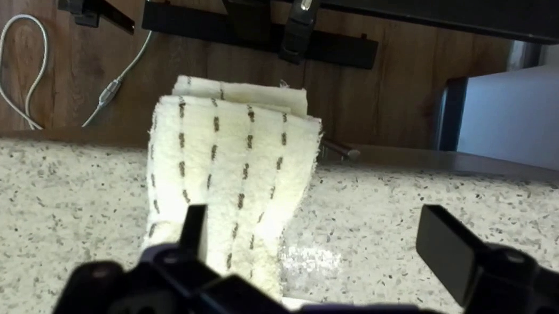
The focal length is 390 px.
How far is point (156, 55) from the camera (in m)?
1.12
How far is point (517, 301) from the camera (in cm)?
8.2
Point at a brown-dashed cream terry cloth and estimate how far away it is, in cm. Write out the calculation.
Position in the image: (235, 142)
Endpoints: (148, 158), (301, 197)
Span in the image = √((301 − 148)² + (197 − 158)²) = 158 px
Actual span ≈ 9.8 cm
Distance from the camera = focal length × actual span ÷ span in the image = 390 × 9.8 ÷ 158 = 24.2 cm
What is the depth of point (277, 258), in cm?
26.1
